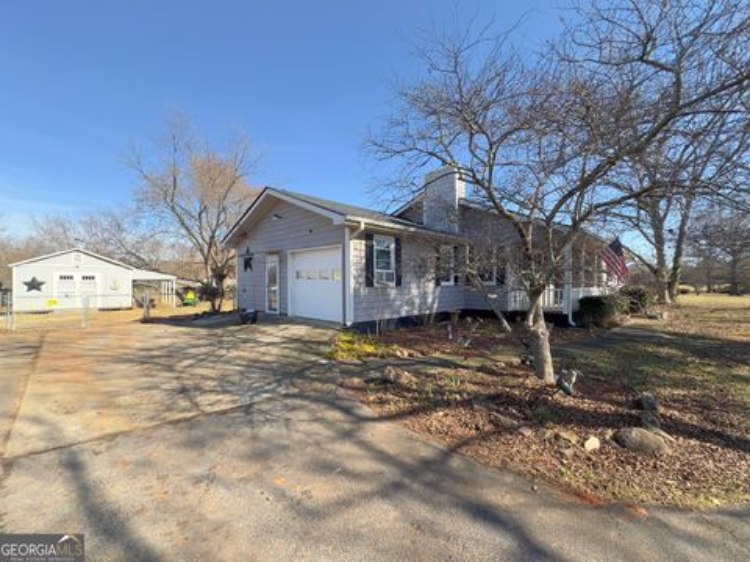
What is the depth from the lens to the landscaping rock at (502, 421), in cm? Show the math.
Edge pixels: (489, 414), (519, 427)
Real size parallel to the image plane ~ 37.2 cm
Apparent size = sqrt((519 - 489)**2 + (427 - 414)**2) = 33 px
Focal length ~ 360 px
Distance = focal length * real size / apparent size = 360 * 37.2 / 33 = 405.8 cm
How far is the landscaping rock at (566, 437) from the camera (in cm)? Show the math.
Edge pixels: (553, 433), (578, 440)
Real size parallel to the image plane ~ 26.3 cm
Apparent size = sqrt((578 - 553)**2 + (440 - 433)**2) = 26 px
Distance = focal length * real size / apparent size = 360 * 26.3 / 26 = 364.2 cm
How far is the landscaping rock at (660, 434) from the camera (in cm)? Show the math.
Edge pixels: (651, 428), (675, 442)
Real size parallel to the image plane ~ 28.9 cm
Apparent size = sqrt((675 - 651)**2 + (442 - 428)**2) = 28 px
Distance = focal length * real size / apparent size = 360 * 28.9 / 28 = 371.6 cm
